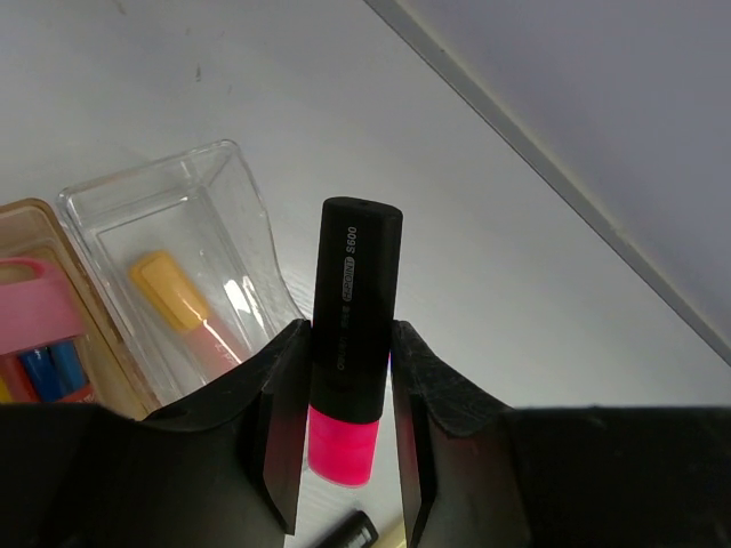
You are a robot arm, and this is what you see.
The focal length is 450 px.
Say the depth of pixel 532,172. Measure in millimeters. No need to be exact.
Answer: Around 417mm.
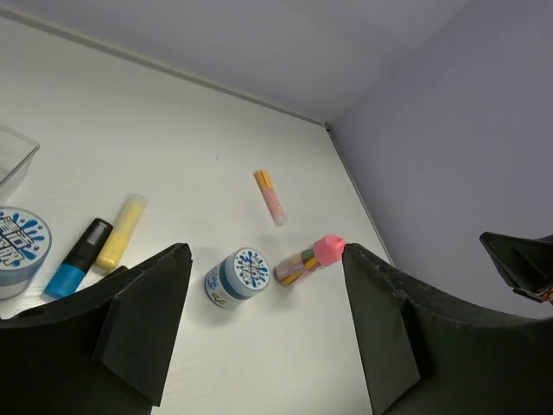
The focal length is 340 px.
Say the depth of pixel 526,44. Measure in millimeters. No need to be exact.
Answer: Around 724mm.
